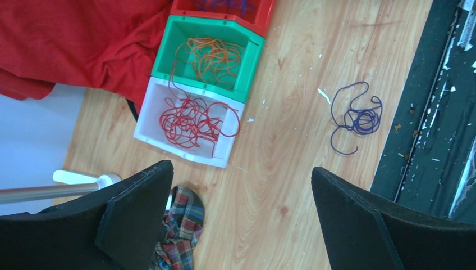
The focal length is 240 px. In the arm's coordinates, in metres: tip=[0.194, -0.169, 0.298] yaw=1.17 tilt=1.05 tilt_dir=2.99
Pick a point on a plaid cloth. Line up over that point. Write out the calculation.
Plaid cloth: pixel (184, 217)
Going straight down, the gripper lands at: (309, 168)
Gap right in the image ≈ -0.230 m
Gap up in the image ≈ -0.098 m
Image right, in the arm's axes = (cos(yaw), sin(yaw)) = (cos(1.17), sin(1.17)) = (0.390, 0.921)
Image up, in the arm's axes = (-sin(yaw), cos(yaw)) = (-0.921, 0.390)
Move = gap right × image right + gap up × image up = -0.230 × (0.390, 0.921) + (-0.098) × (-0.921, 0.390) = (0.001, -0.250) m
Target = tip + move = (0.194, -0.169) + (0.001, -0.250) = (0.195, -0.419) m
Length of the move = √(0.001² + (-0.250)²) = 0.250 m
Already lined up (within 0.02 m)? 0.250 ≥ 0.02, so no
